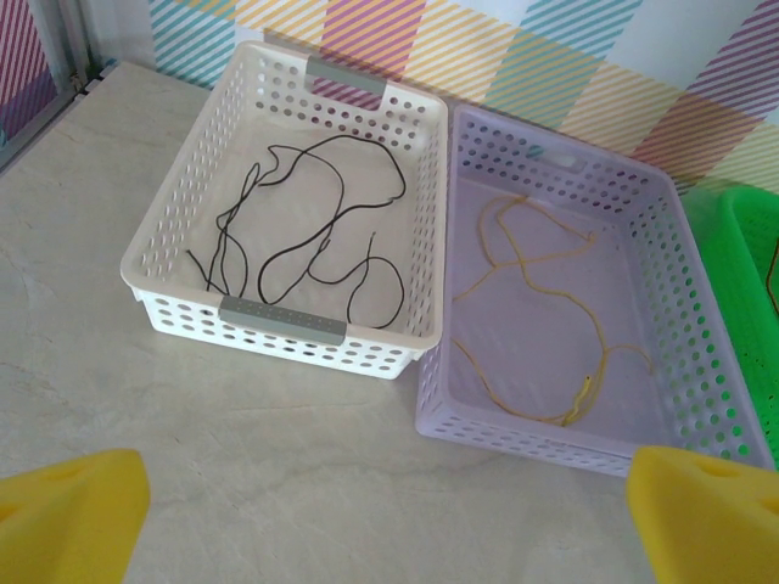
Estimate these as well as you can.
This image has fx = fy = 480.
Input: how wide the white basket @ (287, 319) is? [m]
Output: 0.207
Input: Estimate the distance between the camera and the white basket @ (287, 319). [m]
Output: 0.297
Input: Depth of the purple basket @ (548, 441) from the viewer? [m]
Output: 0.331
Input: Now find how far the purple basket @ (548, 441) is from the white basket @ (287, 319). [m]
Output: 0.197
